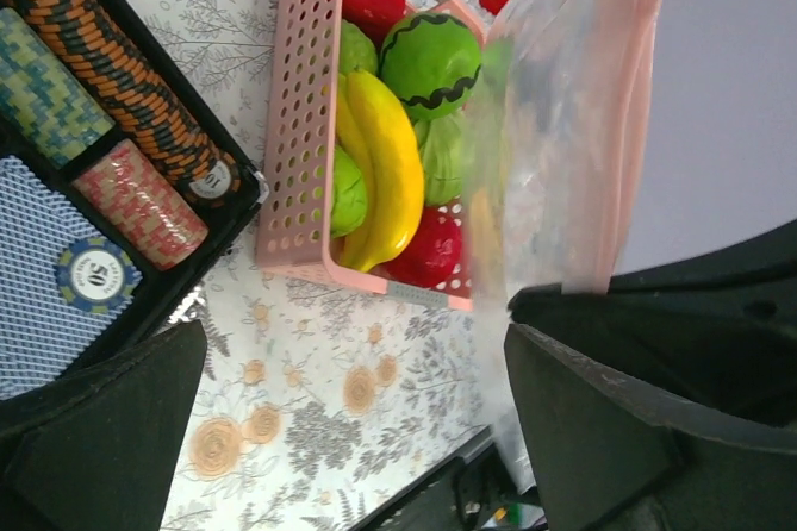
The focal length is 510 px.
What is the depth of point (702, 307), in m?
0.171
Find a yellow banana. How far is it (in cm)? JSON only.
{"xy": [373, 105], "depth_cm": 34.6}
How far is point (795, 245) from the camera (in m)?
0.168
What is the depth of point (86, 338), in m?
0.265
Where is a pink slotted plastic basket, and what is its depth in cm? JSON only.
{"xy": [296, 245], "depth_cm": 34.3}
